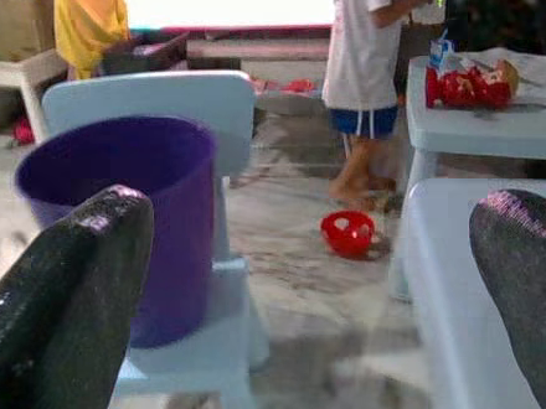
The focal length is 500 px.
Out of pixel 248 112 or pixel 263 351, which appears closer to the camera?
pixel 248 112

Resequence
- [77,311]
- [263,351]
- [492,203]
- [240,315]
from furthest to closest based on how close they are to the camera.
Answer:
[263,351] → [240,315] → [492,203] → [77,311]

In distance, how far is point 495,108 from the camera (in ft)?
3.40

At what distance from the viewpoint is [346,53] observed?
1292 mm

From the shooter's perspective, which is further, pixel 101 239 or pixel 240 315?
pixel 240 315

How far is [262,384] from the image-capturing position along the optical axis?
103.1 centimetres

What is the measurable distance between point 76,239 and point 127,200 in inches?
0.75

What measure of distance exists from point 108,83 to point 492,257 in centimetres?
85.5

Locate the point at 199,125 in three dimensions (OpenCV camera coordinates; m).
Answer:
(-0.119, -0.126, 0.796)

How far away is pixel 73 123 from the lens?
0.88m

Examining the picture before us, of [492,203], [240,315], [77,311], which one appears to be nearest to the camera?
[77,311]

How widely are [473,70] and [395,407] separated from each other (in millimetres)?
690

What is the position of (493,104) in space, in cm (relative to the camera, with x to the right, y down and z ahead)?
(45.5, -20.7, 102.6)

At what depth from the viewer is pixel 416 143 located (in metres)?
1.01

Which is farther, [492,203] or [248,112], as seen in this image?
[248,112]

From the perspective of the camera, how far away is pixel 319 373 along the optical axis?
1.05 metres

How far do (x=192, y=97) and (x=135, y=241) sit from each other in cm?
80.5

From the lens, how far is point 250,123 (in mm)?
874

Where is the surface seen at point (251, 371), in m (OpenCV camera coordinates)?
(-0.046, 0.344, 1.060)

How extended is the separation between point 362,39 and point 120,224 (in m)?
1.27

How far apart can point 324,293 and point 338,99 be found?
518mm

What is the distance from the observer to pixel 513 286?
89mm

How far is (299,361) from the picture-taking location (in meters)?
1.07
